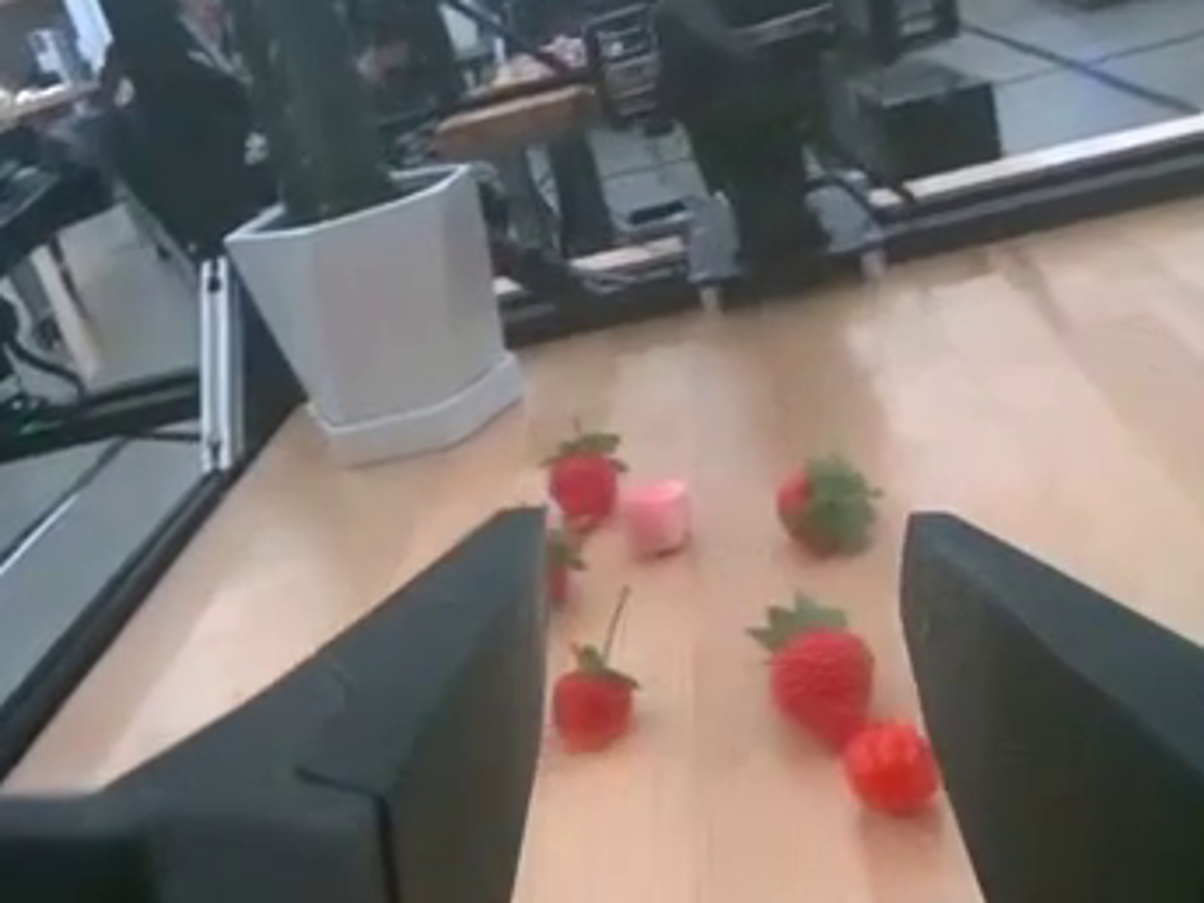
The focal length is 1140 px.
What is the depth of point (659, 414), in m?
0.622
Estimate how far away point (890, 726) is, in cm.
32.1
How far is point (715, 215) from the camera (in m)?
0.824
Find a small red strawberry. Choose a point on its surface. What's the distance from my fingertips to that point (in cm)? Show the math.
Where the fingertips would meet: at (745, 580), depth ≈ 10.9 cm
Small red strawberry: at (890, 768), depth ≈ 31.0 cm
Forward = object depth - fingertip depth = 31.0 - 10.9 = 20.1 cm
Right of the fingertips ≈ 5.9 cm
Down from the fingertips ≈ 8.6 cm
Distance = √(forward² + right² + down²) = √(20.1² + 5.9² + 8.6²) = 22.6 cm
